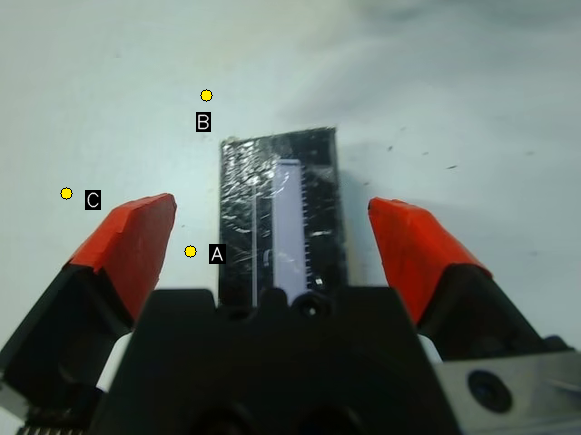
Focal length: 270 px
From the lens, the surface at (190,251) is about 185 mm away.
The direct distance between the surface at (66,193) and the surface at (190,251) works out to 135 mm.
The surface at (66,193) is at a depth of 229 mm.
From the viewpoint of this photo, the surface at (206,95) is 219 mm away.
